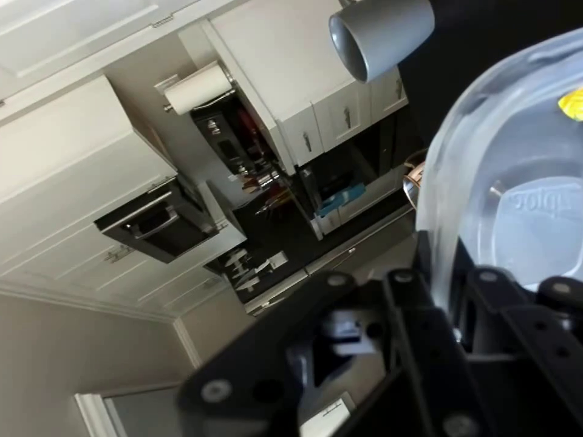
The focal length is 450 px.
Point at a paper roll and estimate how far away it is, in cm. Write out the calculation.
Location: (201, 88)
Endpoints: (190, 75), (205, 102)
Size in pixels = √((205 − 190)² + (102 − 75)²) = 31 px
Physical size ≈ 12.5 cm
Depth = focal length × physical size ÷ size in pixels = 450 × 12.5 ÷ 31 = 181.5 cm
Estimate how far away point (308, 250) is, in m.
3.084
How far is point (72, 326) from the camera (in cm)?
202.1
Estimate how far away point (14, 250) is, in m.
1.674
